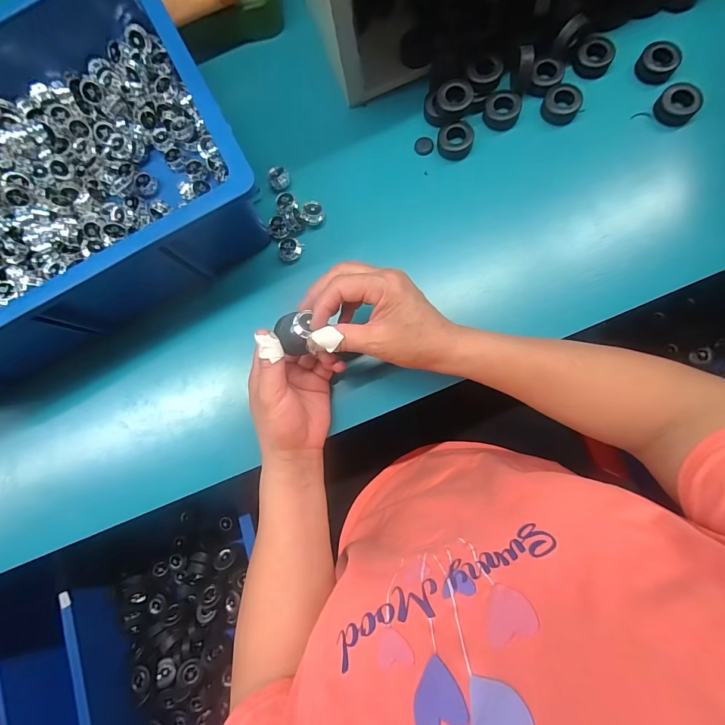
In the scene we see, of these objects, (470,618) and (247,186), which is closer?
(470,618)

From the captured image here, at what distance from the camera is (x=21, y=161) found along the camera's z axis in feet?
1.342

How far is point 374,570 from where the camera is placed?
10.64 inches

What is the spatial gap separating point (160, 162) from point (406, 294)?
0.368 metres

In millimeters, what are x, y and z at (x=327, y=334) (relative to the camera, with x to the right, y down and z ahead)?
(-29, -23, 294)

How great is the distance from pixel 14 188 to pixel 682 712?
66.5cm

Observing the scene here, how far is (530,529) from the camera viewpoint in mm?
231

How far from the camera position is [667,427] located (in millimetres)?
266

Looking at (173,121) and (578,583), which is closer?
(578,583)

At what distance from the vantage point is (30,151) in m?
0.412

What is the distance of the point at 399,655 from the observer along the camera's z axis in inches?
7.85

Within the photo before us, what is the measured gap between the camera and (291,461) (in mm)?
315

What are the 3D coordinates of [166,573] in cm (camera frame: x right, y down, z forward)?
(-33.0, 35.4, 60.2)

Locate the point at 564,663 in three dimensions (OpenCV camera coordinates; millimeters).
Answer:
(91, 136, 162)

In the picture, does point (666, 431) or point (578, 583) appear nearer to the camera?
point (578, 583)

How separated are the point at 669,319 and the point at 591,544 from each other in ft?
1.949

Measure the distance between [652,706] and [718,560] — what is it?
0.081 m

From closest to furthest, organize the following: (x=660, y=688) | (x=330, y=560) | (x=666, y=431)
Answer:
(x=660, y=688), (x=666, y=431), (x=330, y=560)

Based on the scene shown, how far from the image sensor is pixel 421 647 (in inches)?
7.75

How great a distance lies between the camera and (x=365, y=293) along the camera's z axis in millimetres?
281

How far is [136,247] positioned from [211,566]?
1.697 feet

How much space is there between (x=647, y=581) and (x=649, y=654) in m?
0.038

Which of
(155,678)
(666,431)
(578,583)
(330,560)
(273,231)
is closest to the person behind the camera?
(578,583)
